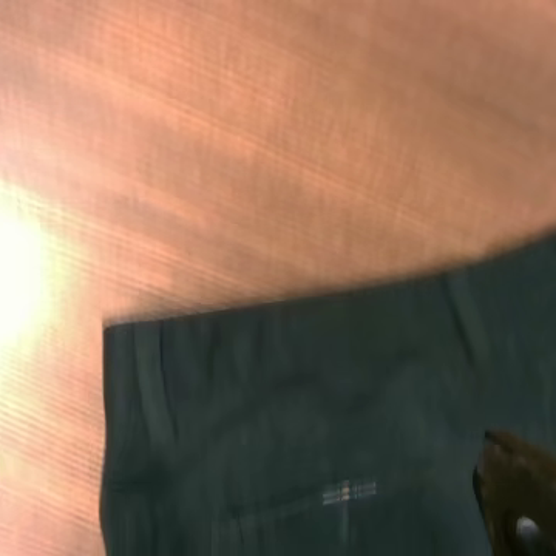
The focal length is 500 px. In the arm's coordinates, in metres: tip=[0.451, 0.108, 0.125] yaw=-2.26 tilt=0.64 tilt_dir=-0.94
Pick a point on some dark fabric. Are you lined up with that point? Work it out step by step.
Dark fabric: pixel (305, 410)
Going straight down, the gripper lands at: (181, 398)
Gap right in the image: about 0.059 m
Gap up in the image: about -0.006 m
Image right, in the arm's axes = (cos(yaw), sin(yaw)) = (cos(-2.26), sin(-2.26)) = (-0.636, -0.772)
Image up, in the arm's axes = (-sin(yaw), cos(yaw)) = (0.772, -0.636)
Move = gap right * image right + gap up * image up = 0.059 * (-0.636, -0.772) + (-0.006) * (0.772, -0.636) = (-0.042, -0.042) m
New position = tip + move = (0.451, 0.108) + (-0.042, -0.042) = (0.409, 0.066) m
Length of the move = sqrt((-0.042)^2 + (-0.042)^2) = 0.059 m
Lined up (within 0.02 m)? 0.059 >= 0.02, so no
